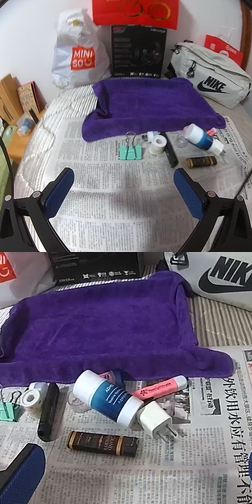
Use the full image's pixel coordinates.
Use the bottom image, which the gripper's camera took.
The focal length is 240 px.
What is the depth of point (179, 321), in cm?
36.5
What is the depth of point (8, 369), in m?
0.313
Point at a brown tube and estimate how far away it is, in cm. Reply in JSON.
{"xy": [103, 444], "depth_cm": 24.7}
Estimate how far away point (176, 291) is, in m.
0.396
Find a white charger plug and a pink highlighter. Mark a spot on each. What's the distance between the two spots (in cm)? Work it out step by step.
White charger plug: at (156, 420), depth ~ 24.5 cm
Pink highlighter: at (160, 391), depth ~ 28.6 cm
Offset in the image plane ~ 2.8 cm
Depth offset = 28.6 - 24.5 = 4.1 cm
Distance = sqrt(offset in the image plane**2 + depth offset**2) = sqrt(2.8**2 + 4.1**2) = 5.0 cm
